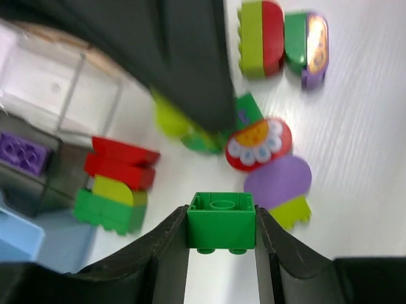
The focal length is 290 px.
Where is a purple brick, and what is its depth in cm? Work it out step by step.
Position in the image: (22, 153)
Edge pixels: (16, 169), (27, 140)
Apparent span = sqrt((27 - 16)^2 + (169 - 140)^2) = 31 px
Real span ≈ 3.5 cm
Depth = focal length * real span / apparent span = 290 * 3.5 / 31 = 32.7 cm
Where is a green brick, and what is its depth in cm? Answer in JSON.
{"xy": [221, 220], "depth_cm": 13.3}
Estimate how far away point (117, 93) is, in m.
0.32
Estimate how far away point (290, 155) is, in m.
0.26
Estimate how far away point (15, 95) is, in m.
0.35
